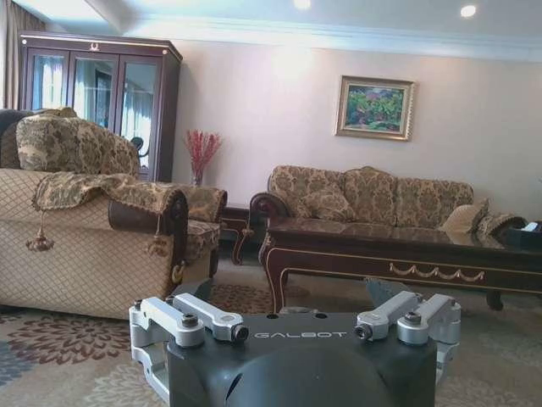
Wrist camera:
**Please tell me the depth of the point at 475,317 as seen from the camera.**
About 2.09 m

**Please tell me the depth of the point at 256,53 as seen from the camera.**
About 3.65 m

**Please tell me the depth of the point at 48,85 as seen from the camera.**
About 3.41 m

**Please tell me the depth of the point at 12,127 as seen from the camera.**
About 1.49 m

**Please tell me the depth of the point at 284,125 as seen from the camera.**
About 3.67 m

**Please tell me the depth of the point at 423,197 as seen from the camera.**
About 3.29 m

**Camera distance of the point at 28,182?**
About 1.36 m

